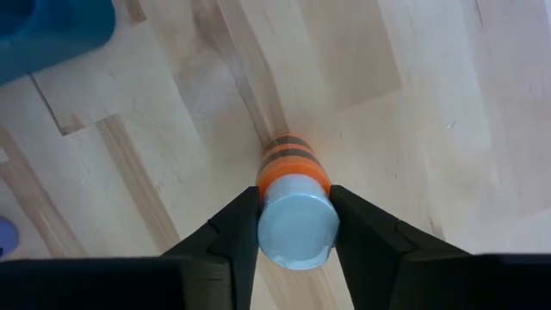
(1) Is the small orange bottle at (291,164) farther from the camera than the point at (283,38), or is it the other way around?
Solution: point at (283,38)
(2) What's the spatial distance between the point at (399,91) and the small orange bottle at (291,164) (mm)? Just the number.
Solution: 105
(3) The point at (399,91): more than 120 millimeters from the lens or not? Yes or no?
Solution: Yes.
